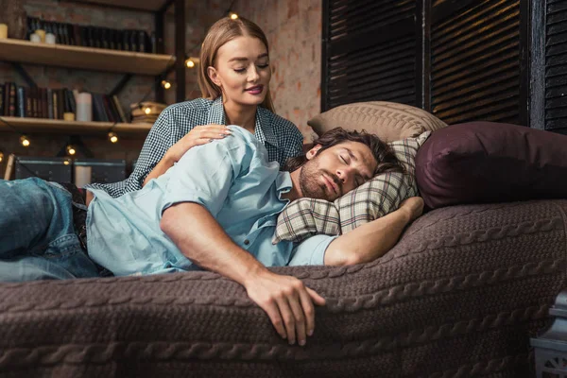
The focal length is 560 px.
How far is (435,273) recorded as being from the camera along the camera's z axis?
1.13m

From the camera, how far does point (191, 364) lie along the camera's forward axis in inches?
36.2

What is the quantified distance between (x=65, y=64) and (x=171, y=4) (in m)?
0.92

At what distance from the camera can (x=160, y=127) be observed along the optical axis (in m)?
2.04

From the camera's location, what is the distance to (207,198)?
1209 mm

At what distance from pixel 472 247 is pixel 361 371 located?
0.36 m

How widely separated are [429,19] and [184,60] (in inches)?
81.9

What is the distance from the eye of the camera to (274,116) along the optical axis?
2.22m

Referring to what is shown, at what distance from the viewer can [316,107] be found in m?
3.67

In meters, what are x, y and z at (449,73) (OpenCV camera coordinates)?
(0.72, -0.51, 2.46)

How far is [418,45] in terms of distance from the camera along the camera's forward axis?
2.69m

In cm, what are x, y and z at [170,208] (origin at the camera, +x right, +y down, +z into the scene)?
(-24, 4, 118)

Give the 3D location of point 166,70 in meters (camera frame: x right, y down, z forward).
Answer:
(-0.89, -0.91, 4.31)

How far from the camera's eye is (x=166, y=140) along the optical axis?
6.64 ft

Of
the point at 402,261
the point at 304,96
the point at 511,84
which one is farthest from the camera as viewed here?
the point at 304,96

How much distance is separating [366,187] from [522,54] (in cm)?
96

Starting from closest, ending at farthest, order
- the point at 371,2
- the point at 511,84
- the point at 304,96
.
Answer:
1. the point at 511,84
2. the point at 371,2
3. the point at 304,96

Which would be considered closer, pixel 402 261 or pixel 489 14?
pixel 402 261

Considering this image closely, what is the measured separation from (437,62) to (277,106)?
1754mm

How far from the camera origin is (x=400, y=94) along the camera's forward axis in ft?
9.21

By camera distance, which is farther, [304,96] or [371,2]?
[304,96]

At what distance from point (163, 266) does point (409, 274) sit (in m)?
0.57

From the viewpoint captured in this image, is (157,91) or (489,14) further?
(157,91)
